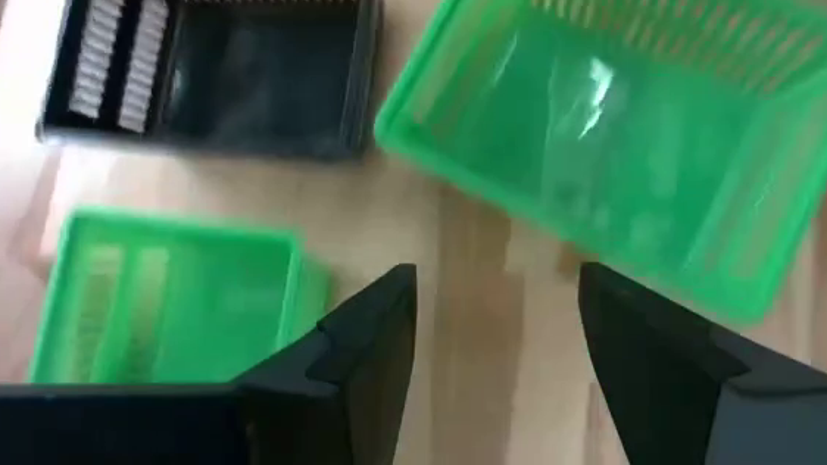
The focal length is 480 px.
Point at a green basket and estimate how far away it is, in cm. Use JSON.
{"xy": [632, 91], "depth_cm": 23.1}
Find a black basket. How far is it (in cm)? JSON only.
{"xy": [219, 31], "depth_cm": 27.2}
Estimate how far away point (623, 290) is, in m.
0.089
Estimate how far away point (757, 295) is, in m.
0.167
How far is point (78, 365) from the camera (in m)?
0.221
